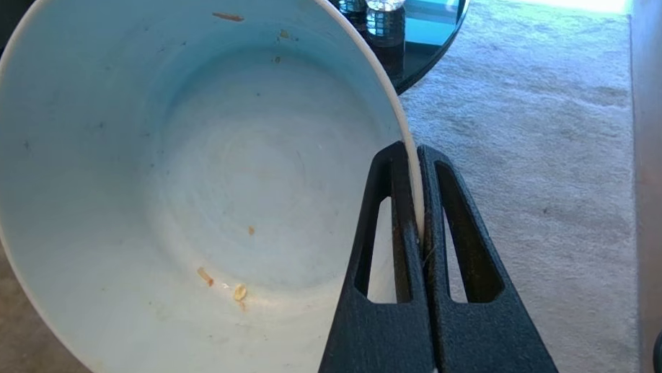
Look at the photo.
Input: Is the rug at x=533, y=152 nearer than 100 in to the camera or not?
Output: yes
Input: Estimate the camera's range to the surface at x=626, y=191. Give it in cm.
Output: Depth: 96.0 cm.
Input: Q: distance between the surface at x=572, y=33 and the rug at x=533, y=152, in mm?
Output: They're about 554 mm apart.
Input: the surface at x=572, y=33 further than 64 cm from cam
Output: yes
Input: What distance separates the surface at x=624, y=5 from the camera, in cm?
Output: Looks like 143.1 cm.
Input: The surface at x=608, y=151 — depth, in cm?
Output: 103.4 cm.
